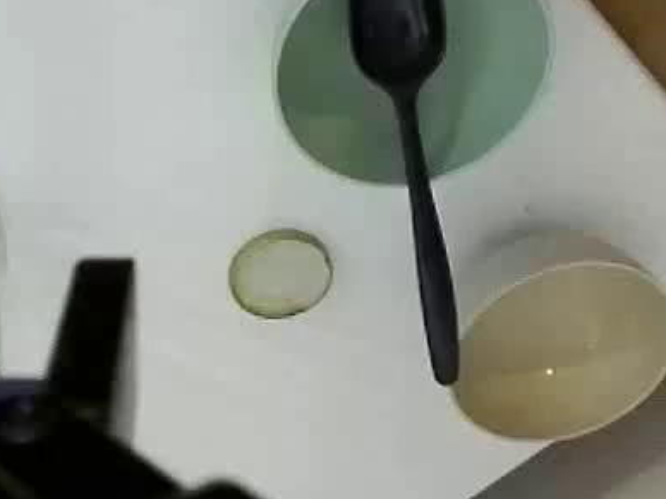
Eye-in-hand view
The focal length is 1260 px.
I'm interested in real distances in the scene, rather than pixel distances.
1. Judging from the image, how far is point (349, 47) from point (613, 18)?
194 millimetres.
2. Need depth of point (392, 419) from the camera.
919 millimetres.
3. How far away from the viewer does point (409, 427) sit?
927 millimetres.
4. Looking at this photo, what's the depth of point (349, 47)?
676 millimetres.
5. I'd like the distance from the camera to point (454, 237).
819 millimetres.
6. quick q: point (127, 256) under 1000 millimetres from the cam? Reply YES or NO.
YES.
